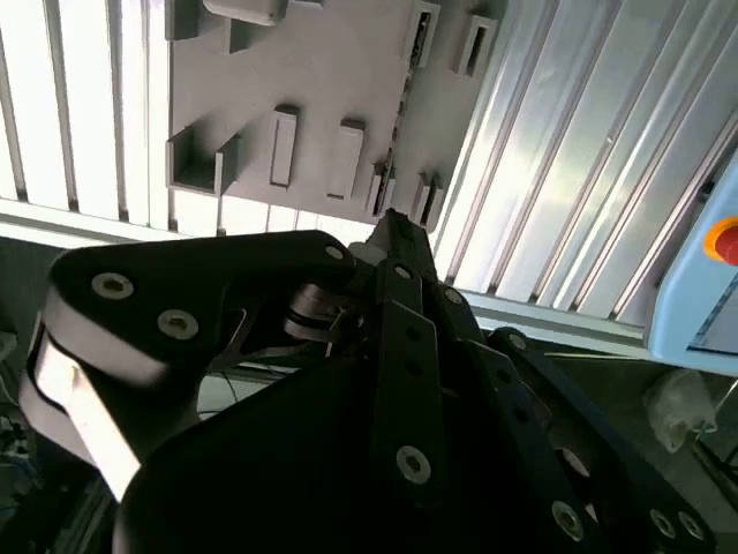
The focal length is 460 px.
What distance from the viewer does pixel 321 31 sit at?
0.969 ft

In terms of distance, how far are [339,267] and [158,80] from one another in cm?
28.4

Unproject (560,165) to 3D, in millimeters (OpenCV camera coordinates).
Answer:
(147, -83, 346)

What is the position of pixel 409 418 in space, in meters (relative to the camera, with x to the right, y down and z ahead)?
(0.007, 0.023, 0.073)

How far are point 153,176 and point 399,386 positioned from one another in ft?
1.112

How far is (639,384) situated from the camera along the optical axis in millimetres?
1400

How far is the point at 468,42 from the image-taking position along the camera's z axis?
0.278 m

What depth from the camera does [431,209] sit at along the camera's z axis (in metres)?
0.336

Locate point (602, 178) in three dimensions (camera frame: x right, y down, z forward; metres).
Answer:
(0.182, -0.074, 0.351)

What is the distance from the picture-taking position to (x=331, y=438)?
0.232 ft

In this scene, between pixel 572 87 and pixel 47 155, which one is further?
pixel 47 155

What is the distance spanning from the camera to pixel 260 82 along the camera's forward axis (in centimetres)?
31.1

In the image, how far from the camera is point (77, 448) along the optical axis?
82 mm

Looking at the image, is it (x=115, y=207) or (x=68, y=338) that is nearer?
(x=68, y=338)

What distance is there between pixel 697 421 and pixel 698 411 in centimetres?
3.0

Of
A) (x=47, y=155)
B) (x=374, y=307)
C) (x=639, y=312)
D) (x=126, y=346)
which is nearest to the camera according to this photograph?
(x=126, y=346)

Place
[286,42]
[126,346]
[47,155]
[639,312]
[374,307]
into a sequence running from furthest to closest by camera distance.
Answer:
[639,312], [47,155], [286,42], [374,307], [126,346]

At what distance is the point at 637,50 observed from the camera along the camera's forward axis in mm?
305

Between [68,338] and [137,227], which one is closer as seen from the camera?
[68,338]

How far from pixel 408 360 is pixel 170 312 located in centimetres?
4.3

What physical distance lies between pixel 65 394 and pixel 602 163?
369 millimetres

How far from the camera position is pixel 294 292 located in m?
0.107

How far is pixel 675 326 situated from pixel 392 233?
0.338m
